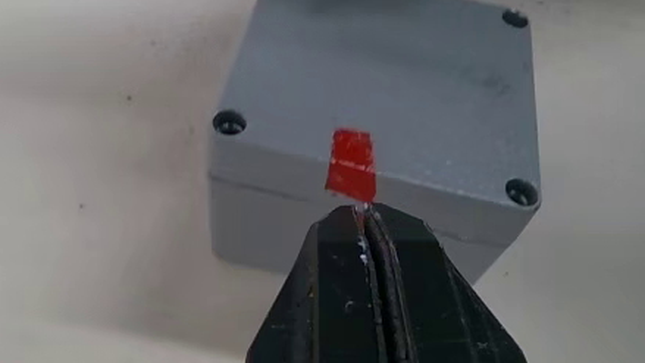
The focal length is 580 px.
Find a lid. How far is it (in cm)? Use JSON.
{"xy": [401, 90], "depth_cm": 14.1}
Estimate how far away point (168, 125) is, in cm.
19.1
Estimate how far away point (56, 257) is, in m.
0.159
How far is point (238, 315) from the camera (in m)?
0.157
